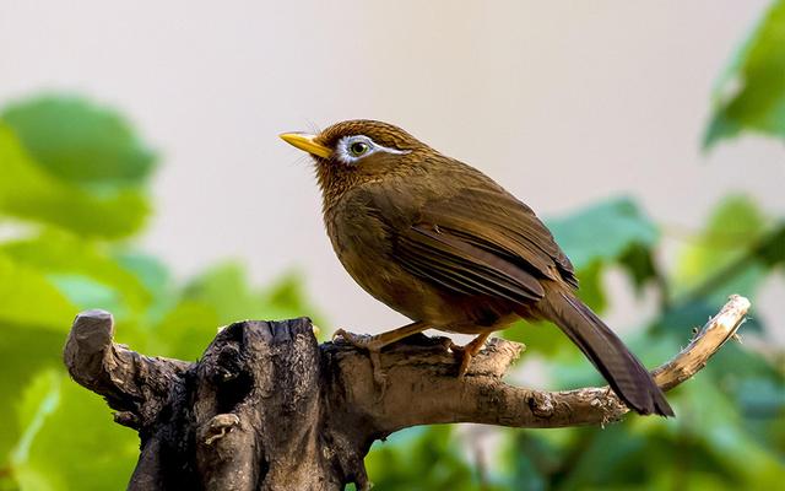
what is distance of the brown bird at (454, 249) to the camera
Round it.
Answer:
29 in.
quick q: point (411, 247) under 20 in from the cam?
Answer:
No.
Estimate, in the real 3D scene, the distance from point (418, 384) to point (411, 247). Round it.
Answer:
3 in.
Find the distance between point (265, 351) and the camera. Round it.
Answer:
26 in.
